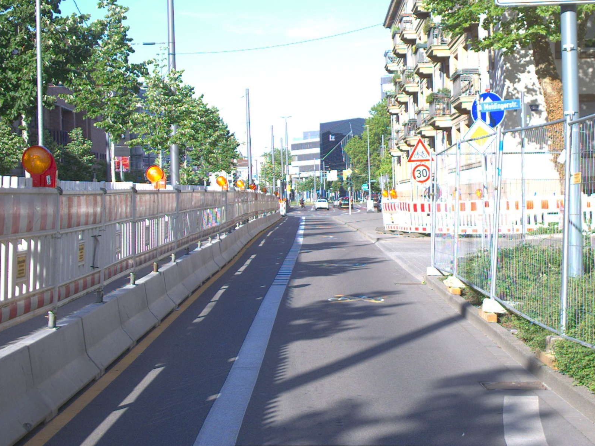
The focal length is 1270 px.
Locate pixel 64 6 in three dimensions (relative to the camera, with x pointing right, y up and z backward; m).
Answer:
(-4.20, 3.86, -22.96)

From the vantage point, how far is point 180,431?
832 centimetres

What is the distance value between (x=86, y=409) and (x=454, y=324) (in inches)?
263

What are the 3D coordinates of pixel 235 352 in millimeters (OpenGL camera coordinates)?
(-600, -1252, -12434)

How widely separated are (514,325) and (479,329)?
534 mm

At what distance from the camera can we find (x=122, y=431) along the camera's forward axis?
27.2 feet

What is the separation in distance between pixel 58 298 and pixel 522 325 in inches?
232

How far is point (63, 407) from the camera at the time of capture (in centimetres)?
881

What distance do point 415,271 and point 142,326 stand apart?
11.8 meters

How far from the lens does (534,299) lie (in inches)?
566

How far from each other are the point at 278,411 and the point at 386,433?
3.65 feet

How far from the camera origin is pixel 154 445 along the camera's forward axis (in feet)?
25.8

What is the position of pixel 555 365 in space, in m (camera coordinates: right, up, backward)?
(2.13, -1.17, -10.47)

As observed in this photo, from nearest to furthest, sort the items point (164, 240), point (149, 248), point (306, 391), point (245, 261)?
point (306, 391) < point (149, 248) < point (164, 240) < point (245, 261)

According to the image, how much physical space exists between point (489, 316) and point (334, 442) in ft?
22.1

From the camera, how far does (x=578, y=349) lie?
1001 cm

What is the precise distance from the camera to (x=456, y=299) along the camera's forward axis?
17859mm

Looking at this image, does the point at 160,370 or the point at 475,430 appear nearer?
the point at 475,430

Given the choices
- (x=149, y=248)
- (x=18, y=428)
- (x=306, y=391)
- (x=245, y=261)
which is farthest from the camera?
(x=245, y=261)

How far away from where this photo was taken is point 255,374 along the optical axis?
10990 millimetres

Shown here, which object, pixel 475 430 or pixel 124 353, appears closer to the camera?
pixel 475 430

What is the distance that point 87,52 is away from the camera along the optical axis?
2286cm

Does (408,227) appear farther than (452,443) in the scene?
Yes
